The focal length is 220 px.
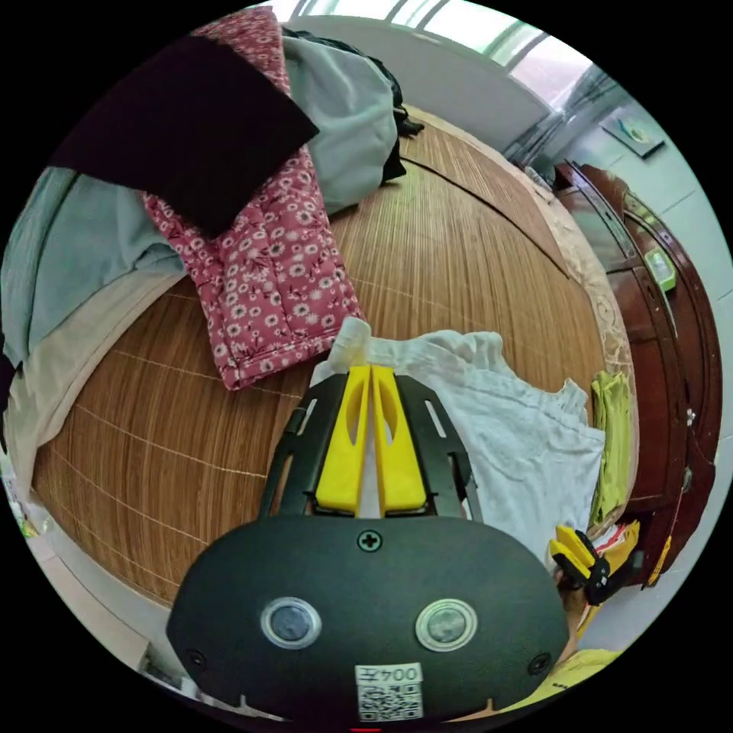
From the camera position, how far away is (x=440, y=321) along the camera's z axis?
266mm

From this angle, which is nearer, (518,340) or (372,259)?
(372,259)

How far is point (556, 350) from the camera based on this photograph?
1.201 ft

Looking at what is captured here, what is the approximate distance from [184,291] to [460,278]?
0.377 m

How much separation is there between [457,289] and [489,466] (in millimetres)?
253

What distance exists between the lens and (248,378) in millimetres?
163

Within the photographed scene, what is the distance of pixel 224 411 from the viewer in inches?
6.64

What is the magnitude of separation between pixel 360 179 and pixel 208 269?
23.9 centimetres

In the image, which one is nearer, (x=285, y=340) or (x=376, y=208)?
(x=285, y=340)

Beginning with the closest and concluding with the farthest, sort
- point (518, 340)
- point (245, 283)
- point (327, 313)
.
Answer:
1. point (245, 283)
2. point (327, 313)
3. point (518, 340)

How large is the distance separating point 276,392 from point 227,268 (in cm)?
12.3

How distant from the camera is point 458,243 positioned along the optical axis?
12.74 inches

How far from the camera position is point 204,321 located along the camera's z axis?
0.180m

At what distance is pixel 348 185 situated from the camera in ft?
0.746

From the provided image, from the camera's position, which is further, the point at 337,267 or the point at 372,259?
the point at 372,259

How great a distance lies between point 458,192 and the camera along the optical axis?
380 millimetres

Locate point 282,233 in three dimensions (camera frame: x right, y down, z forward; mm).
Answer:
(-76, -124, 158)

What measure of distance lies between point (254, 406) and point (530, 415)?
1.233 ft

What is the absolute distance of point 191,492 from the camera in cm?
13.9

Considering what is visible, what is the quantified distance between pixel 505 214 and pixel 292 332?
0.663 meters

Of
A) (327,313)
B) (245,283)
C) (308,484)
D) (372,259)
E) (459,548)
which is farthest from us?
(372,259)

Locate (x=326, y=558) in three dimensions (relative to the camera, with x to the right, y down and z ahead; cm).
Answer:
(-1.0, 4.6, 4.1)

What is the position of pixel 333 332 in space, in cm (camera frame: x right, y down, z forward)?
(-3.3, -3.8, 19.4)
